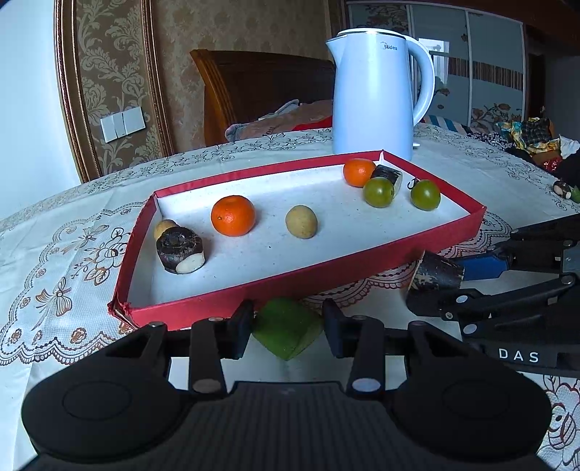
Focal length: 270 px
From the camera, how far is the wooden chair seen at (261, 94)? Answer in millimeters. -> 1294 mm
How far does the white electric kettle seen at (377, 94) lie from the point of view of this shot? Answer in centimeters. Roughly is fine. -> 36 cm
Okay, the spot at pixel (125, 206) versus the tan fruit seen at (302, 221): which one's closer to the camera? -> the tan fruit seen at (302, 221)
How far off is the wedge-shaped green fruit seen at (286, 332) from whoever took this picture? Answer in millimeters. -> 132 mm
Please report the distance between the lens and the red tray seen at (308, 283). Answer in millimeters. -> 175 mm
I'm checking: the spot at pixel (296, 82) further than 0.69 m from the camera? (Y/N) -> Y
